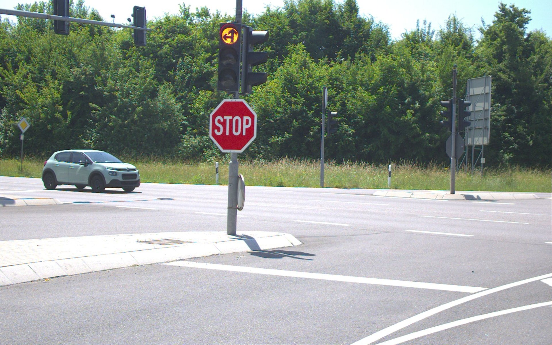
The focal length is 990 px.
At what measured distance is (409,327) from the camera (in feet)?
29.2

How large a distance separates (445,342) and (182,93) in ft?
179

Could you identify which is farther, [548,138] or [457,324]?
[548,138]

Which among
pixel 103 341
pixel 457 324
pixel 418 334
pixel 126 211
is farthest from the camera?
pixel 126 211

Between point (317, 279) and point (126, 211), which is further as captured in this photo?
point (126, 211)

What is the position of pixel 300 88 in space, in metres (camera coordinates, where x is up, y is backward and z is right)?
(4.98, -61.38, 1.62)

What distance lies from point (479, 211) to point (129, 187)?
45.9 ft

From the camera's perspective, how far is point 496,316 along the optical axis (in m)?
9.77

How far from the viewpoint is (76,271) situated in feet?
39.4

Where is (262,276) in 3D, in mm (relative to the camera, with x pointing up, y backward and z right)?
(-1361, -12534, -143)

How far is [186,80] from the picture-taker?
6511 cm

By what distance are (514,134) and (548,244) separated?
150 feet

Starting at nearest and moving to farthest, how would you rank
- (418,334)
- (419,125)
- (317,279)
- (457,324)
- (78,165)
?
(418,334) → (457,324) → (317,279) → (78,165) → (419,125)

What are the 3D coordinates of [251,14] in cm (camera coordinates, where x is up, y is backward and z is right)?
(1082, -6948, -157)

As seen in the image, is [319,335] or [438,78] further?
[438,78]

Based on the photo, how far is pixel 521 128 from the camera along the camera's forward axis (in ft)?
204

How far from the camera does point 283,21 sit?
6846cm

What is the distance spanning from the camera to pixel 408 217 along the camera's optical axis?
24.8 m

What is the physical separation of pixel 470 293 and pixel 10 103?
5868 cm

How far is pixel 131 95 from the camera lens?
2445 inches

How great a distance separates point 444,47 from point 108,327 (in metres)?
60.2

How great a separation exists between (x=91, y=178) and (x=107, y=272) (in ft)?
75.8

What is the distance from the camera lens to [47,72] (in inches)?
2569
